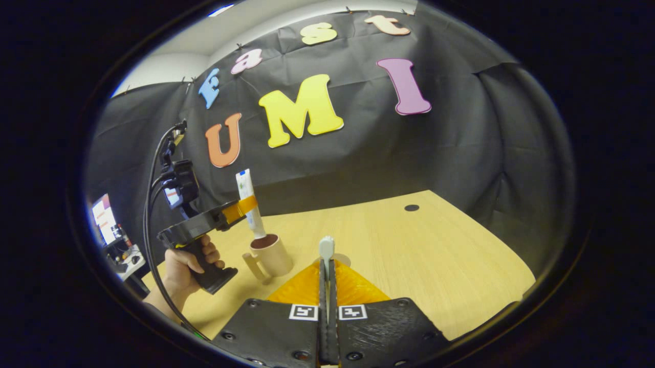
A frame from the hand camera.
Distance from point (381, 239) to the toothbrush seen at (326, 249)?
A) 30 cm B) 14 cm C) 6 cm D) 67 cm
A) 30 cm
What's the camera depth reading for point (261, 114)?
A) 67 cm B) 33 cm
A) 67 cm
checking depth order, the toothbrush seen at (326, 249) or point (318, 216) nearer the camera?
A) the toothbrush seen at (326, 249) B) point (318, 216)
A) the toothbrush seen at (326, 249)
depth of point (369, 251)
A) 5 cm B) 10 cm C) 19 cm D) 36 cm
D) 36 cm
